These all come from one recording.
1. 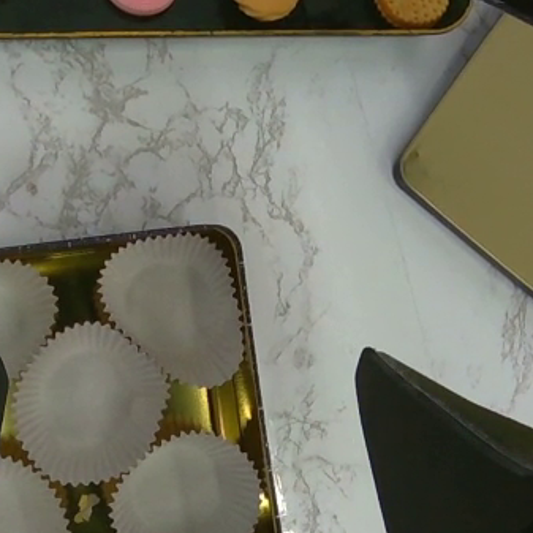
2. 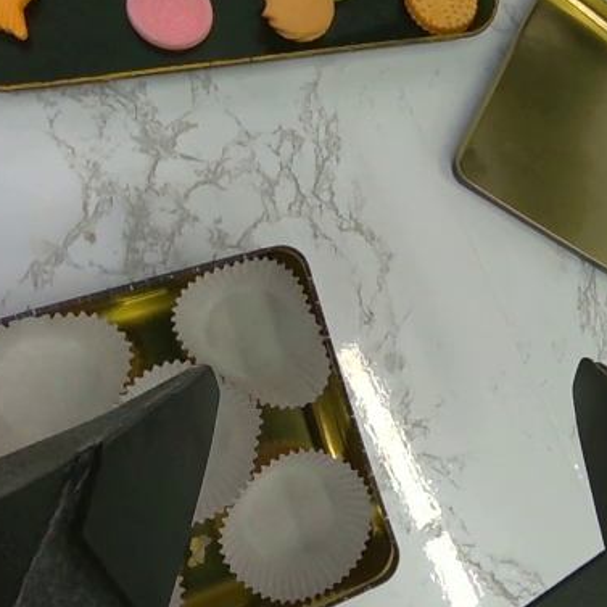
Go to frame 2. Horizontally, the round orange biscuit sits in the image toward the right.
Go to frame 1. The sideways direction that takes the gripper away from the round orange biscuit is left.
